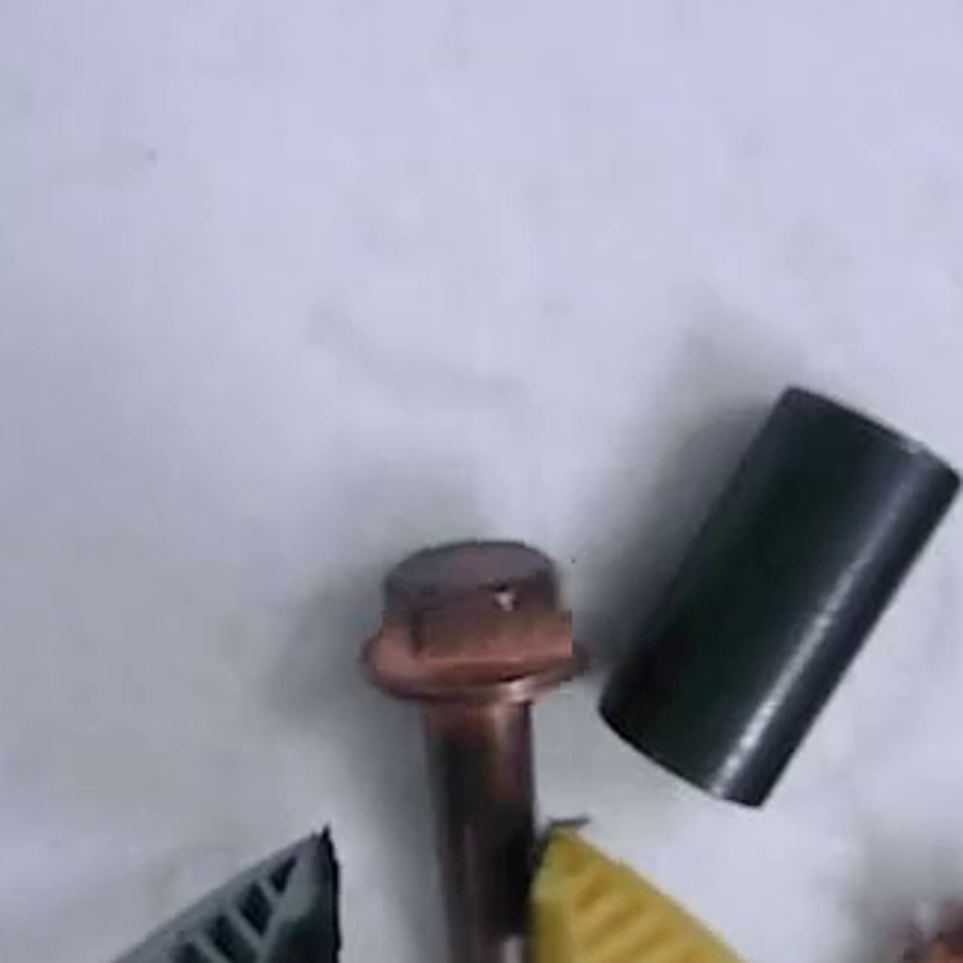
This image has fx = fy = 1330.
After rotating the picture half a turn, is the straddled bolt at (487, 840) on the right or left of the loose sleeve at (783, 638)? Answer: right
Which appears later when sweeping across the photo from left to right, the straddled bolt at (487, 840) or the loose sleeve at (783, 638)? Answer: the loose sleeve
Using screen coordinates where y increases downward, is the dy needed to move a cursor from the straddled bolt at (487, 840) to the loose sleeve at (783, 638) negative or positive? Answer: negative
